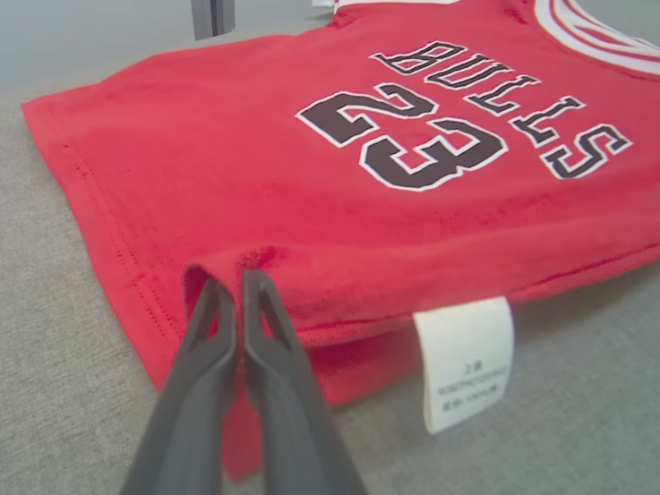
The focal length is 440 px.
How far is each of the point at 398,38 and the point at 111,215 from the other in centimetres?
23.9

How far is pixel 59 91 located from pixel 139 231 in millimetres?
169

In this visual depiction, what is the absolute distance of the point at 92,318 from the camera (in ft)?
0.516

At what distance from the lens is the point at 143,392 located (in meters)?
0.144

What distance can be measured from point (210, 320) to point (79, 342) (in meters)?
0.095

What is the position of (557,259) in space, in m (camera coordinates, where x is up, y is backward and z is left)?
(-0.003, -0.158, -0.072)

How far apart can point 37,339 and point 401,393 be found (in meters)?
0.132

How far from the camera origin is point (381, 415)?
6.06 inches

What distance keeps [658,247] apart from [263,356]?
17.7cm

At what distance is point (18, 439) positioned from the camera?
5.04 inches

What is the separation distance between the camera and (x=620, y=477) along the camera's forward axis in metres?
0.158

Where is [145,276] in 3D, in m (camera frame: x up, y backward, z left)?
(-0.012, -0.167, 0.073)

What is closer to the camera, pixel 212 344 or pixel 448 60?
pixel 212 344

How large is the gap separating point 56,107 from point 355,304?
22.3 centimetres

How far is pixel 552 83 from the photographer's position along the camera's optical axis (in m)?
0.294

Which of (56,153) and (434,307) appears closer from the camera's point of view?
(434,307)

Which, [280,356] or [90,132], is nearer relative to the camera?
[280,356]

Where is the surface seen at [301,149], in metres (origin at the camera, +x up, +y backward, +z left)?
(0.050, -0.226, 0.015)

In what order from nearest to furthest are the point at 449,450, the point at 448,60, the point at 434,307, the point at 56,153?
the point at 434,307, the point at 449,450, the point at 56,153, the point at 448,60

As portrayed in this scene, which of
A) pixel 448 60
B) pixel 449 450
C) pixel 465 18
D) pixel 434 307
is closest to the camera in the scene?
pixel 434 307

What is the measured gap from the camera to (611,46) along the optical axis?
0.328m

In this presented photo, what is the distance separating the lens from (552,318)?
189 mm

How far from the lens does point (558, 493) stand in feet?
0.497
